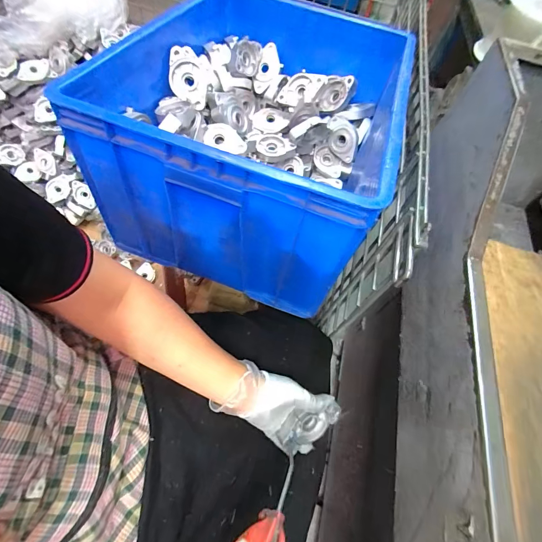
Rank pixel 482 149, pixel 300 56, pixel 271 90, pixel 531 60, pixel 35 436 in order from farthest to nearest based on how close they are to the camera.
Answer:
pixel 300 56 > pixel 271 90 > pixel 531 60 > pixel 482 149 > pixel 35 436

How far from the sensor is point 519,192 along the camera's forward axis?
634 mm

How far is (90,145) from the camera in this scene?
0.40 m

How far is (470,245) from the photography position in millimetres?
362

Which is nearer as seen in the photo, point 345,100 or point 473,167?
point 473,167

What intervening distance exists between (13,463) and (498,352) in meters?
0.42

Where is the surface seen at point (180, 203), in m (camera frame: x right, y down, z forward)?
(-0.120, -0.091, 0.419)

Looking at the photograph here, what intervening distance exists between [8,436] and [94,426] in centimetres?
14.0

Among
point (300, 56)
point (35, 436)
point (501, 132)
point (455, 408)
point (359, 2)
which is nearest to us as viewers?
point (35, 436)

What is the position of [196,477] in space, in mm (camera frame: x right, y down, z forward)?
(-97, 267, 422)

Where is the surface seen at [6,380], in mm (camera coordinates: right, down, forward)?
(-168, 69, 203)

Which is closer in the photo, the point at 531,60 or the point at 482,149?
the point at 482,149

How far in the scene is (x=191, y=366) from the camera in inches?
15.75

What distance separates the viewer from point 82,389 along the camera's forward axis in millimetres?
345

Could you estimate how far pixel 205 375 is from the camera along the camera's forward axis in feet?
1.34

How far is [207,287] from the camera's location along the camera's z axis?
1.09 meters

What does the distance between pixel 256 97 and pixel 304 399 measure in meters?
0.64

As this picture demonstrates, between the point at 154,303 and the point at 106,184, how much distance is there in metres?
0.21

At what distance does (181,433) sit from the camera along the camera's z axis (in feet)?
1.40

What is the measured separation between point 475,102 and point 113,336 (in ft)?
1.88

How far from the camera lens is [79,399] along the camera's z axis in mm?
340

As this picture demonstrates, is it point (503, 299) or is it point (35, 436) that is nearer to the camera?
point (35, 436)

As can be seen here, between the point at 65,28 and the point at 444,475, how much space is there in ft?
4.63
